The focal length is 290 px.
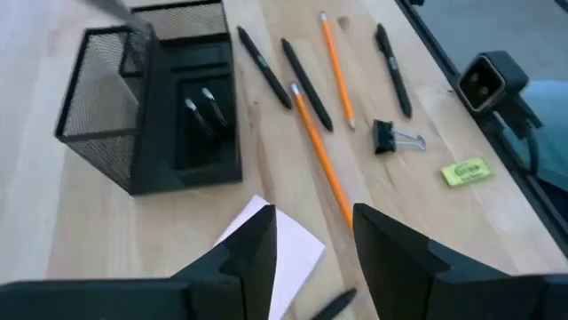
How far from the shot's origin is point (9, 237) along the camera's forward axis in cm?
24.5

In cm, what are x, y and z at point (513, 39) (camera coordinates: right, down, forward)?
(126.0, -68.3, 157.7)

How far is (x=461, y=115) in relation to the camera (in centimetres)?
30.2

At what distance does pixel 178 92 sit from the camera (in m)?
0.308

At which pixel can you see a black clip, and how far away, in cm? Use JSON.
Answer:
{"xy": [393, 139], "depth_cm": 27.6}

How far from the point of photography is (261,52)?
0.349 meters

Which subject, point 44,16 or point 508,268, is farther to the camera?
point 44,16

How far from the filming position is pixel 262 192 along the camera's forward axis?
0.263 m

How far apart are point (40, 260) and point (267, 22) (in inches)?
13.74

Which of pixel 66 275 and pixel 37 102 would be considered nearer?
pixel 66 275

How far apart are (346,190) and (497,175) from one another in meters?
0.145

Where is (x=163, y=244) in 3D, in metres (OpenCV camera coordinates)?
(-0.103, 0.068, 0.241)

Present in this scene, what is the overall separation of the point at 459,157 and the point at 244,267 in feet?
0.921

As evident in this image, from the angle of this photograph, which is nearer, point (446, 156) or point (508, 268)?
point (508, 268)

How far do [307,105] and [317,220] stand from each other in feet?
0.414

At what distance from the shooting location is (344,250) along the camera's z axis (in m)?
0.238

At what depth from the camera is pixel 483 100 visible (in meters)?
0.282

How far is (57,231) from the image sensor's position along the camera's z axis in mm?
247
